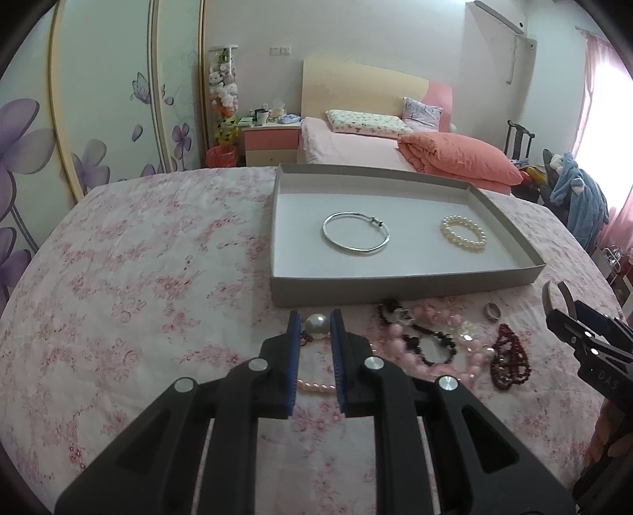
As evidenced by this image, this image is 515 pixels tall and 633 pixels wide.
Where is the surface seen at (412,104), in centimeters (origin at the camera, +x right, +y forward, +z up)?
(86.9, 173.6, 137.8)

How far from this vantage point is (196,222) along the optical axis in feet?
0.86

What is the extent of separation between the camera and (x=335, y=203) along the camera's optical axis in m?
0.31

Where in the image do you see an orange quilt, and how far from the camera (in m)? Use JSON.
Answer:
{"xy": [455, 155], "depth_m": 1.022}

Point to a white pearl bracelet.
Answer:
[463,234]

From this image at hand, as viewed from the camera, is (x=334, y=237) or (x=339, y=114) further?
(x=339, y=114)

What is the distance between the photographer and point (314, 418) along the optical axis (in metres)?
0.13

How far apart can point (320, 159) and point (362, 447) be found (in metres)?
1.27

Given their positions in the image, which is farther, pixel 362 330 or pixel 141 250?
pixel 141 250

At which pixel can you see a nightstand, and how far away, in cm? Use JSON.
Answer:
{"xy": [270, 139], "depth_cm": 173.1}

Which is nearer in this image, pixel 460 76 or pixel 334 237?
pixel 334 237

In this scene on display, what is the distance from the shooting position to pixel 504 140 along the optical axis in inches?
81.71

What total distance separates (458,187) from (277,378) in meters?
0.41

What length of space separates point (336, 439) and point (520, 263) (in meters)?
0.31

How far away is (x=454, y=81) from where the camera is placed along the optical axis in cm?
166.2

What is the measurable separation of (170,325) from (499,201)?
58.4 centimetres

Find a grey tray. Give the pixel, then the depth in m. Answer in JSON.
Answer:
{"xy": [395, 291], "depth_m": 0.185}

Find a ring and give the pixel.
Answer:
(492, 310)

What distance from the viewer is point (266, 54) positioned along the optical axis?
1478 mm

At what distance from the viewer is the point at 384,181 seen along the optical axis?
1.097 ft

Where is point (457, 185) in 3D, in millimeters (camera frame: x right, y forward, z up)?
(240, 349, 122)

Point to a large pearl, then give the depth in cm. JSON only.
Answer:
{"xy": [316, 326], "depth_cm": 12.2}

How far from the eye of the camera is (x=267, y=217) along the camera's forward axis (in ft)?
0.91
